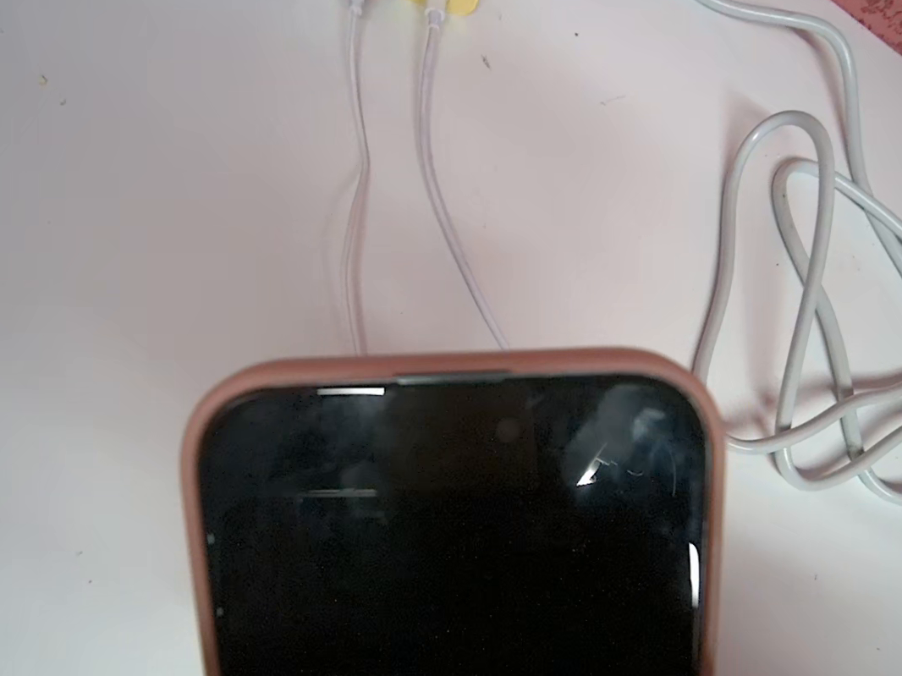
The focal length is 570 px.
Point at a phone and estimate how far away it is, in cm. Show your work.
Location: (452, 523)
Edges: (200, 633), (712, 633)
Size in pixels = 712 - 200 = 512 px
Real size ≈ 7.1 cm
Depth = focal length · real size / size in pixels = 570 · 7.1 / 512 = 7.9 cm
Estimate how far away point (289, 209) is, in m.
0.249
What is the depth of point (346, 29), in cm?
27.4
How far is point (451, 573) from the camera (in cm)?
7.8
